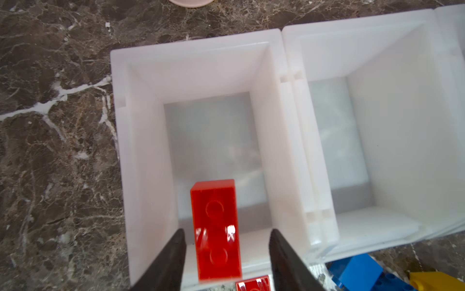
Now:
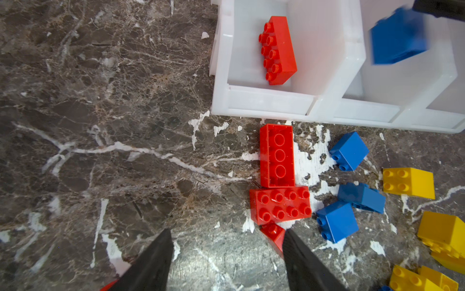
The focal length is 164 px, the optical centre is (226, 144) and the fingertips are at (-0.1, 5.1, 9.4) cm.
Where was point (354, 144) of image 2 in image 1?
[359, 267]
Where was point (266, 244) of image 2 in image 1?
out of view
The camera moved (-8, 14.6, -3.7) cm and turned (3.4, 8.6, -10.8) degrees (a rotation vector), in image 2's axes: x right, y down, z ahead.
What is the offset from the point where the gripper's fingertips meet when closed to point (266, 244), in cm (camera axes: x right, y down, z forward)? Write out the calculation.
Same point in image 1: out of view, so can't triangulate
Depth ≈ 18.5 cm
Right of the camera ≈ 4.5 cm
Down from the camera ≈ 10.5 cm
Offset = (right, down, depth) - fingertips = (4.5, 10.5, 18.5) - (-0.1, 5.1, 9.4) = (4.6, 5.4, 9.1) cm
If I closed now, would that point be between the fingertips? no
